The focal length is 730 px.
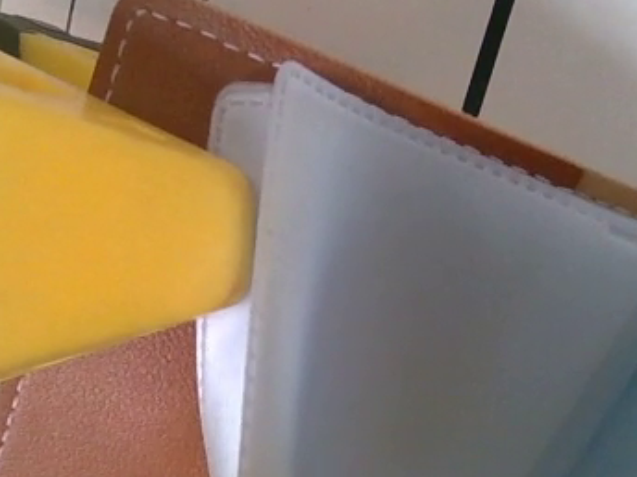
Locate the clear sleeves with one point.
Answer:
(460, 326)

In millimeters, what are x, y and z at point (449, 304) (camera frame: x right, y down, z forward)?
(16, 8, 94)

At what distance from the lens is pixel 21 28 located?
127 mm

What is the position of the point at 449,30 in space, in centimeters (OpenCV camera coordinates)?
(2.2, -3.6, 13.4)

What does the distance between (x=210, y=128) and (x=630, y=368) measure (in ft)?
0.196

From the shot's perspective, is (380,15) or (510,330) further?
(380,15)

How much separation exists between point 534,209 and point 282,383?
38 millimetres

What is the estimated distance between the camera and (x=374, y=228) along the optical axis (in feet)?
0.302

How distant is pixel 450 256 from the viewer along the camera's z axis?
94 millimetres

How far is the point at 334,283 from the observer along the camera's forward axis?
0.091m

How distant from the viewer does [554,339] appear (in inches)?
3.62

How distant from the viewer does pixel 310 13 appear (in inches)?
6.49

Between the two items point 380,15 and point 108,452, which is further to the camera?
point 380,15

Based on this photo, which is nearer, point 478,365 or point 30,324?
point 30,324

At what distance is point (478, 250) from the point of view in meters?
0.093

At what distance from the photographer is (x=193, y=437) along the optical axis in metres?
0.093

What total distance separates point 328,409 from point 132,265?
3.3cm
